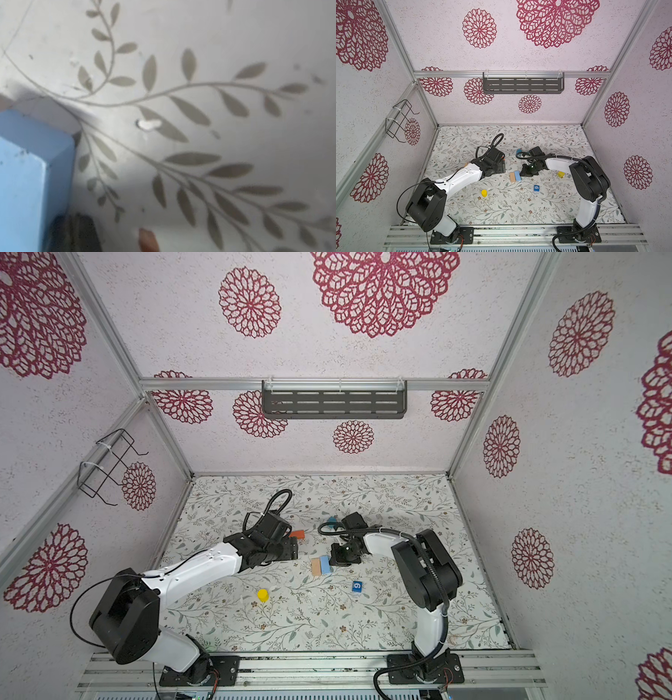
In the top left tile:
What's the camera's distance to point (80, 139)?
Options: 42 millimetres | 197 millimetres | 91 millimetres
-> 91 millimetres
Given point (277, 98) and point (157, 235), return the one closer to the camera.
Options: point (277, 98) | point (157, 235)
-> point (277, 98)
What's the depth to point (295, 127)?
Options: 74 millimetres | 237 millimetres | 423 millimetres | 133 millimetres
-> 74 millimetres
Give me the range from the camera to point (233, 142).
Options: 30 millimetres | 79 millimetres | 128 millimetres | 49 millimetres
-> 79 millimetres
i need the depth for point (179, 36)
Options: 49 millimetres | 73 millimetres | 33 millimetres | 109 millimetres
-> 73 millimetres
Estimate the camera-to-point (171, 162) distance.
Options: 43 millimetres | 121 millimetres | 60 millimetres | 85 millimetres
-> 85 millimetres
